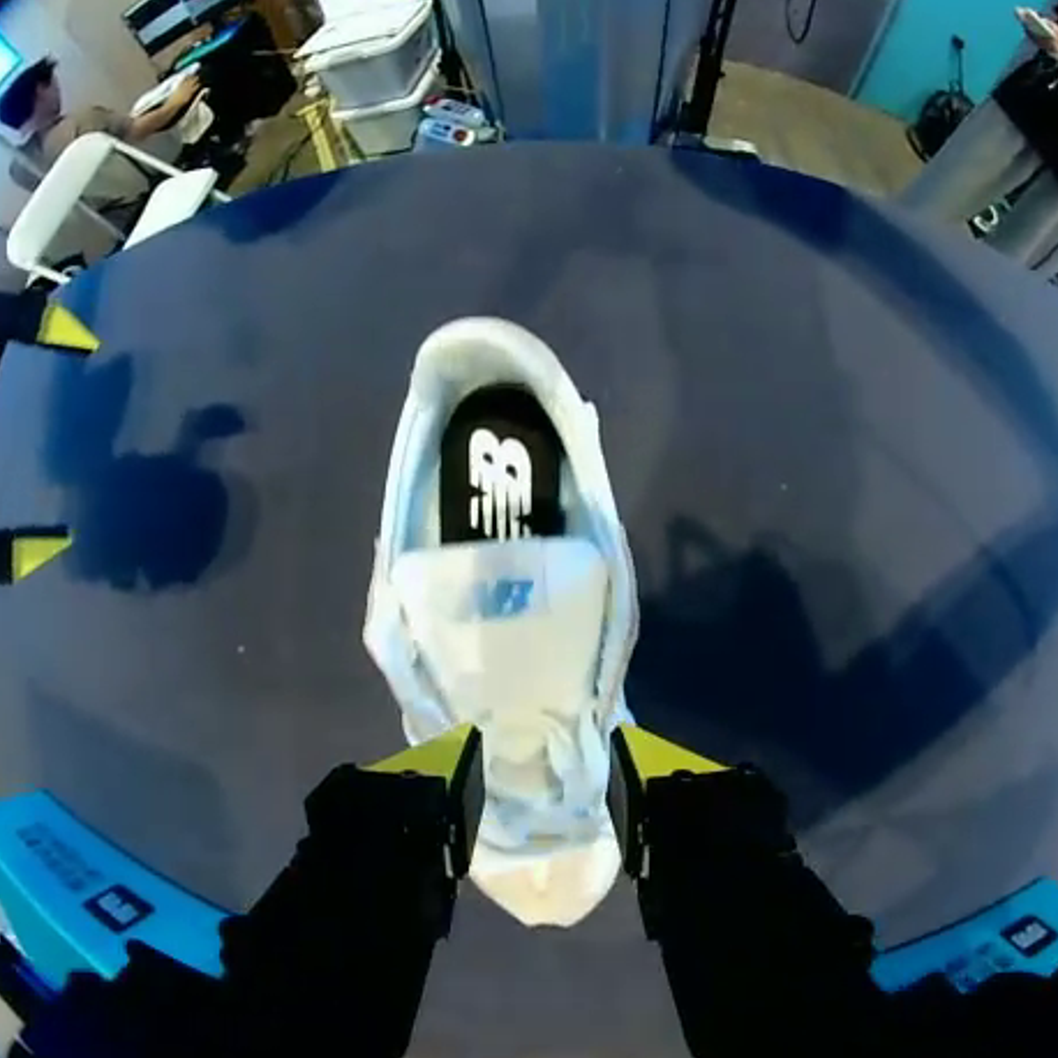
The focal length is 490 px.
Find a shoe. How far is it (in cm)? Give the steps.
Location: (502, 608)
Edges: (368, 613), (636, 628)
Size in the image = sqrt((636 - 368)^2 + (628 - 613)^2) = 268 px
Real size: about 10.0 cm
Distance = focal length * real size / size in the image = 490 * 10.0 / 268 = 18.3 cm
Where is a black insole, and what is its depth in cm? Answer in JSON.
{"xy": [497, 449], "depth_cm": 21.8}
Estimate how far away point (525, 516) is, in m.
0.223
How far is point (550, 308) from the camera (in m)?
0.281
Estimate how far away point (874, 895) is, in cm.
22.6
